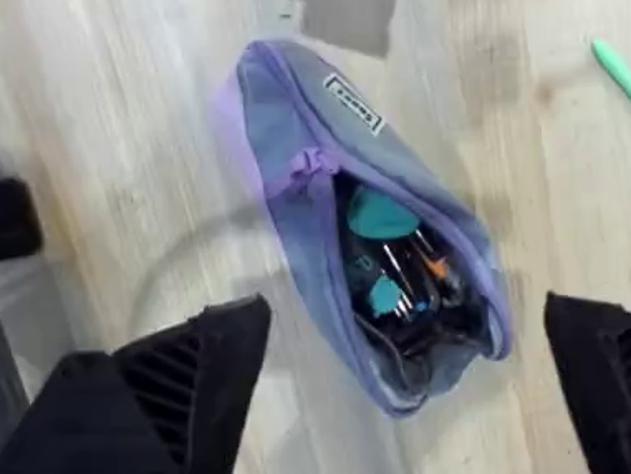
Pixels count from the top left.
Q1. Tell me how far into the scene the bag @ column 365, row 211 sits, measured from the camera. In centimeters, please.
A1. approx. 34.2 centimeters

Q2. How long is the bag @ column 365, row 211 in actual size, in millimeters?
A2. approx. 212 millimeters

